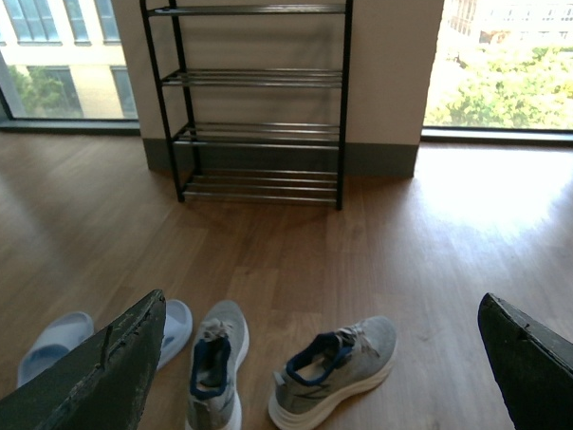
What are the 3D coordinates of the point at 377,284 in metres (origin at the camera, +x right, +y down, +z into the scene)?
(0.200, 0.153, 0.832)

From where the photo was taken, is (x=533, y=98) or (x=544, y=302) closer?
(x=544, y=302)

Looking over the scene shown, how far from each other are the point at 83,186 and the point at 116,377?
1.346 metres

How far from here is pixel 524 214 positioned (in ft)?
3.519

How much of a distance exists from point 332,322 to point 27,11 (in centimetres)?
194.0

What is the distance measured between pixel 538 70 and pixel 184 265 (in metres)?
1.622

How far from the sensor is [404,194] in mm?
1180

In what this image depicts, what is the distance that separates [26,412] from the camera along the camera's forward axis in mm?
60

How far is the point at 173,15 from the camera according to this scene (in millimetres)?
1009

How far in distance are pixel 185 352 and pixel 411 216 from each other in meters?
0.707

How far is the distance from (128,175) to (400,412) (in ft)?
3.712

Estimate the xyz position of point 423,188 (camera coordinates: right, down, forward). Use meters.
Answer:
(0.443, -0.086, 1.215)

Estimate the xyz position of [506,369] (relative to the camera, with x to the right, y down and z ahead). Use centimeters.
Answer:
(5.1, 3.6, 8.6)

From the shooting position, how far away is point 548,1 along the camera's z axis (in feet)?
4.698

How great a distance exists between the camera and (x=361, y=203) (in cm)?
113.6

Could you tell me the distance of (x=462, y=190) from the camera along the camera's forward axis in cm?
119.9

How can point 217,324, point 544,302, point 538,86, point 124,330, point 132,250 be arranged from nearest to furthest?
point 124,330 → point 217,324 → point 544,302 → point 132,250 → point 538,86

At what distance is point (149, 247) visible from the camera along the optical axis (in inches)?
38.06

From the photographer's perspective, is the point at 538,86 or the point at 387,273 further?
the point at 538,86

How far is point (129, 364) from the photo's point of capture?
0.080m

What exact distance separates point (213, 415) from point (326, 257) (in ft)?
1.555

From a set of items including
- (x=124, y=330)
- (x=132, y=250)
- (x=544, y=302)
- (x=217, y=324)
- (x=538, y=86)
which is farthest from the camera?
(x=538, y=86)

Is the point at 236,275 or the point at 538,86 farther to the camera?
the point at 538,86
